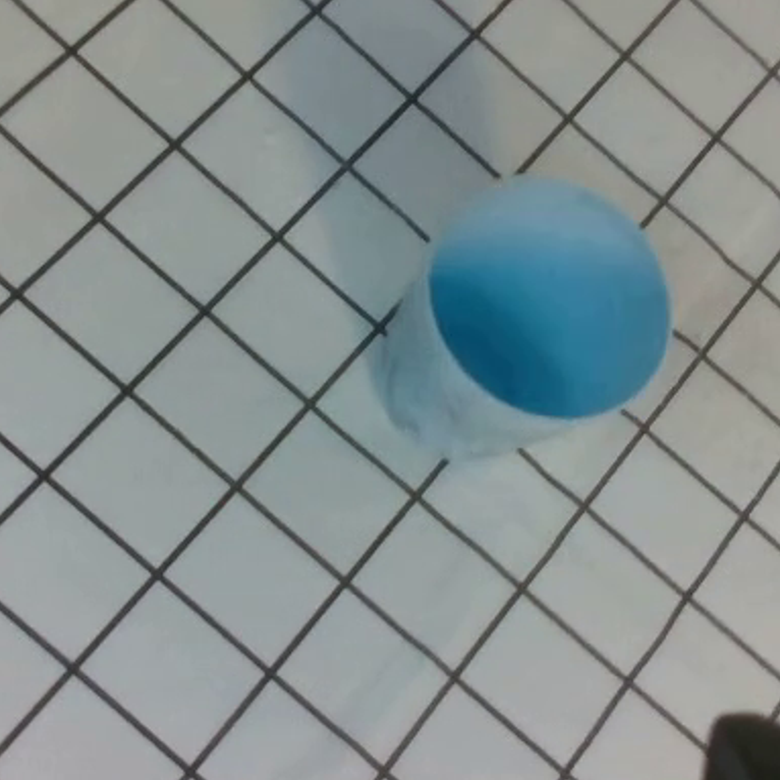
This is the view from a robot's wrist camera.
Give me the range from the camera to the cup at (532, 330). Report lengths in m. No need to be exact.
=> 0.43 meters
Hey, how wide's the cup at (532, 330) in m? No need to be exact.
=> 0.07 meters
